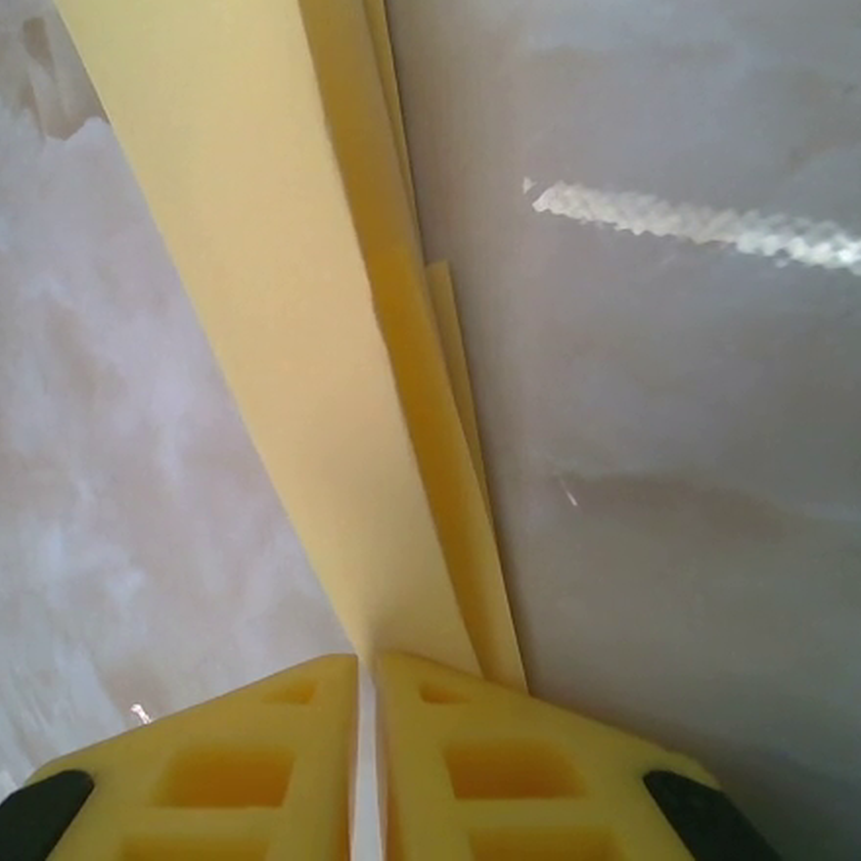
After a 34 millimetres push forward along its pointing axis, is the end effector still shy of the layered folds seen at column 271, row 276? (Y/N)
N.
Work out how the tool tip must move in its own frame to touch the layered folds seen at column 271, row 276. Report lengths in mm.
Go 12 millimetres left, 46 millimetres up and 19 millimetres forward.
